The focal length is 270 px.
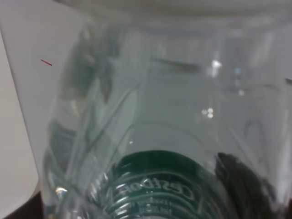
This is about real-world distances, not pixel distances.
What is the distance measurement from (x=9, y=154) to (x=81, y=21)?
8.36 inches

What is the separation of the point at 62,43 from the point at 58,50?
0.010 m

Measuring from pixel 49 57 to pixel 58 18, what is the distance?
1.79 inches

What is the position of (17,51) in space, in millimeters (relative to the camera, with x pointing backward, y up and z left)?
(-287, 62, 131)

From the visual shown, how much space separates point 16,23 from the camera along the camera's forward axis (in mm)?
267

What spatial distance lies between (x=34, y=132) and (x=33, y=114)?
0.101 feet

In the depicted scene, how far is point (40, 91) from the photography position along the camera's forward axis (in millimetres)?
314

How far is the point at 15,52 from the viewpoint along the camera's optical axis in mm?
288

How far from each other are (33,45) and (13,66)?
40 mm

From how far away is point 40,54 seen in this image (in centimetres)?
28.4

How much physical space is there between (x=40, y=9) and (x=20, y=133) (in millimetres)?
184

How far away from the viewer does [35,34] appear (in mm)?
270

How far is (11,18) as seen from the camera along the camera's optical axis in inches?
10.40

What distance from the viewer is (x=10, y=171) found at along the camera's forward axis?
0.379 metres

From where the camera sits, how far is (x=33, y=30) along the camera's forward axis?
10.54 inches

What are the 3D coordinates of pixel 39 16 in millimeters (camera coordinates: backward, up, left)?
(-258, 87, 98)

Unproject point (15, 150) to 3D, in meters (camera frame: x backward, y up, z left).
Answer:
(-0.373, -0.052, 0.174)

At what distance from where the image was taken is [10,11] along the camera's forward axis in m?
0.260
